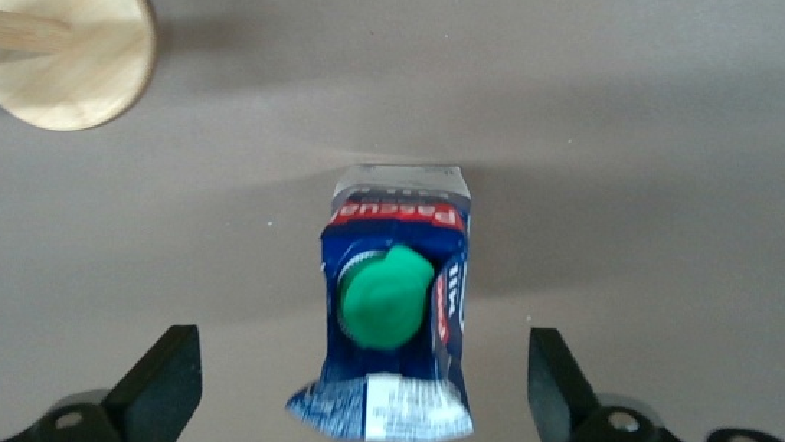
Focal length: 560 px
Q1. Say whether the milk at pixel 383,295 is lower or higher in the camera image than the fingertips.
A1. Higher

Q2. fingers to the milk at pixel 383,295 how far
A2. Roughly 3.4 centimetres

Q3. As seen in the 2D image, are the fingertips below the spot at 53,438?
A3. No

